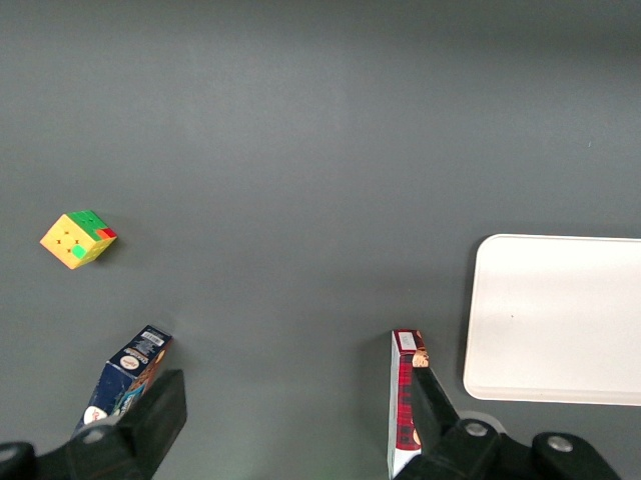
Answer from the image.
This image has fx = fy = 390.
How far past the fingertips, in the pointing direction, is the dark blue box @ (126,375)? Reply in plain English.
Ignoring sideways offset, the dark blue box @ (126,375) is ahead of the fingertips along the approach axis by 12.4in.
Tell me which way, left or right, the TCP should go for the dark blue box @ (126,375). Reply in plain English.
The lateral correction needed for the dark blue box @ (126,375) is to the left.
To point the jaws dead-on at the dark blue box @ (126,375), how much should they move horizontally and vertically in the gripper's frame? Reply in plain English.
The in-plane displacement from the gripper axis to the dark blue box @ (126,375) amounts to 9.5in left and 6.7in down.
